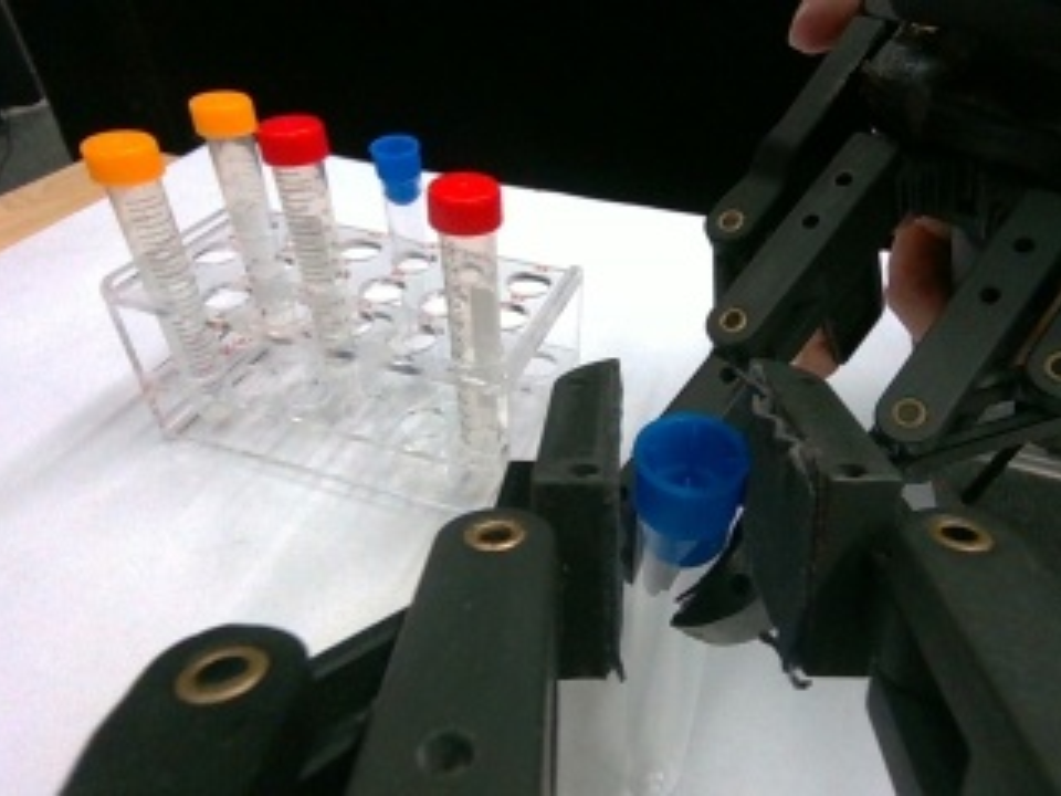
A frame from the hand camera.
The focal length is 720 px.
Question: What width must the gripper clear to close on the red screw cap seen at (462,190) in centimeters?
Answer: 1.9

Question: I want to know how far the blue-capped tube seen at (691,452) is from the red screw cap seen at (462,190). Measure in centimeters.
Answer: 12.7

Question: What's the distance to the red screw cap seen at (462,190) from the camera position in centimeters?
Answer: 20.2

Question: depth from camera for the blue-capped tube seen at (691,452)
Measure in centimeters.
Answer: 10.9

